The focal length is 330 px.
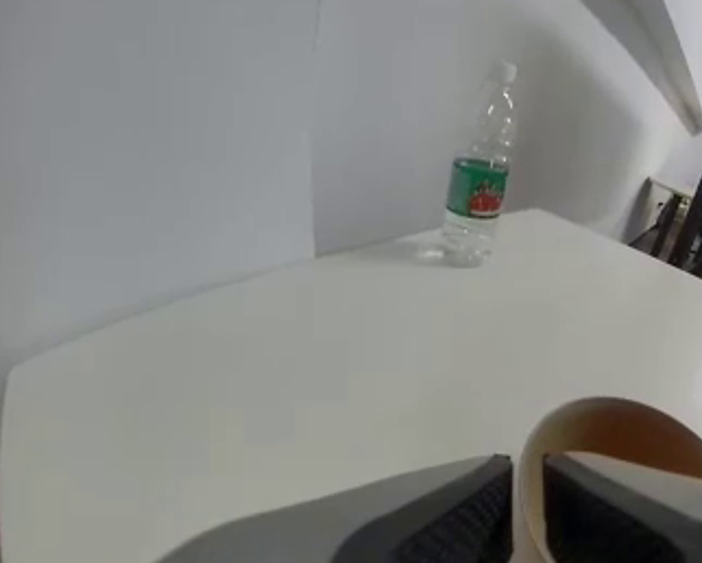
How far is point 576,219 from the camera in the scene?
3.934 ft

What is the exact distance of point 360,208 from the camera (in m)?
0.62

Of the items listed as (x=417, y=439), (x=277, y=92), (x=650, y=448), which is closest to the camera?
(x=650, y=448)

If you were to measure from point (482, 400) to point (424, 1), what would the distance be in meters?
0.63

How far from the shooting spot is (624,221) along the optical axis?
1.70 meters

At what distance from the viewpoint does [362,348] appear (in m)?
0.27

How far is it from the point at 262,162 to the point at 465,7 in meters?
0.53

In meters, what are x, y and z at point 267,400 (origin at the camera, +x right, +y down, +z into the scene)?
(-0.059, 0.078, 0.229)

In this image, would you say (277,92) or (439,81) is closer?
(277,92)

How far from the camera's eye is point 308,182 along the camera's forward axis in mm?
353

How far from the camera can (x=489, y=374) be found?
0.23m

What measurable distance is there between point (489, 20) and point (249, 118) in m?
0.59

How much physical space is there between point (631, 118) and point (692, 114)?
1.80 meters

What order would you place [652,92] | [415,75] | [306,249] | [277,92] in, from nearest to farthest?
1. [277,92]
2. [306,249]
3. [415,75]
4. [652,92]

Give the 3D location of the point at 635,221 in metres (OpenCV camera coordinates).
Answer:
(2.153, -0.526, 1.882)

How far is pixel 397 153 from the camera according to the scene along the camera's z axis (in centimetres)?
61.1

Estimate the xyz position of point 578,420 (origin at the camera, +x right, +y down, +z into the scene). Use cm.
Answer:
(11.3, 7.6, 13.4)

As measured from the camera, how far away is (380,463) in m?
0.18

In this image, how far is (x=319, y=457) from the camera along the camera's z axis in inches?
7.42

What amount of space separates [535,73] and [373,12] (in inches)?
19.70

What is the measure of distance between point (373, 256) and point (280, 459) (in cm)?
25.8

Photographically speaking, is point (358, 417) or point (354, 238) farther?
point (354, 238)

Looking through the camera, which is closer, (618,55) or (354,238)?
(354,238)
